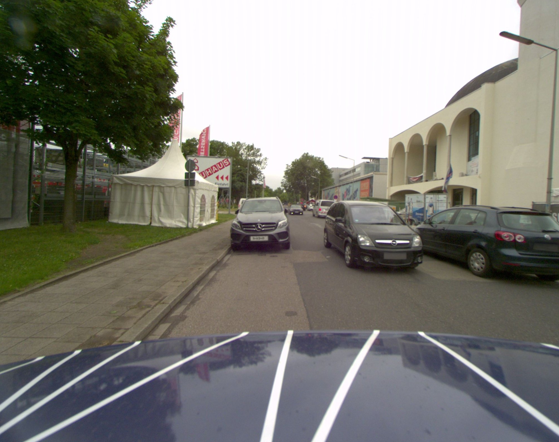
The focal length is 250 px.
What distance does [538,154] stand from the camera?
51.5 feet

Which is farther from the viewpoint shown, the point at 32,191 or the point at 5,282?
the point at 32,191

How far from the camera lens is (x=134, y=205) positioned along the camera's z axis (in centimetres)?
1245

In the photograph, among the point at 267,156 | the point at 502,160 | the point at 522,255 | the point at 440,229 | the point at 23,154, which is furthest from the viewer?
the point at 267,156

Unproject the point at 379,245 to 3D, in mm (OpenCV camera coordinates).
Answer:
(2328, 561, 5842)

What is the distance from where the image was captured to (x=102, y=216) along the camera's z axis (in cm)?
1393

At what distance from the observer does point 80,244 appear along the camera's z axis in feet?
25.6

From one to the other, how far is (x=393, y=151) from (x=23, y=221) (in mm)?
38339

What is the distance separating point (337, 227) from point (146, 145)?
23.3 ft

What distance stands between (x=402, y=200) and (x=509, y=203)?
65.2 feet

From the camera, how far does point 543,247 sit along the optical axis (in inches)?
170

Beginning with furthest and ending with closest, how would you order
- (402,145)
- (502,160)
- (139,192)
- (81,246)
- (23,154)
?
(402,145) → (502,160) → (139,192) → (23,154) → (81,246)

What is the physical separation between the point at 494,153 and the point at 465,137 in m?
6.01

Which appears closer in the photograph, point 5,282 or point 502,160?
point 5,282

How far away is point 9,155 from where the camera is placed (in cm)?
872

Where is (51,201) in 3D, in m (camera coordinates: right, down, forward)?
(-9.21, -0.83, 10.72)

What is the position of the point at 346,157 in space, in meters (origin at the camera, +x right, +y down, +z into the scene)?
(10.11, -9.40, 36.83)

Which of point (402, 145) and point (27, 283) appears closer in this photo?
point (27, 283)

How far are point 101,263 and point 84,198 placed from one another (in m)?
8.16

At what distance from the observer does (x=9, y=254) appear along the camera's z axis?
629cm

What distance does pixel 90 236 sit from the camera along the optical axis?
9441 millimetres

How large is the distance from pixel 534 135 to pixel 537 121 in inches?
35.4

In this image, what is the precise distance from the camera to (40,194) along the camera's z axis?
10.1 m
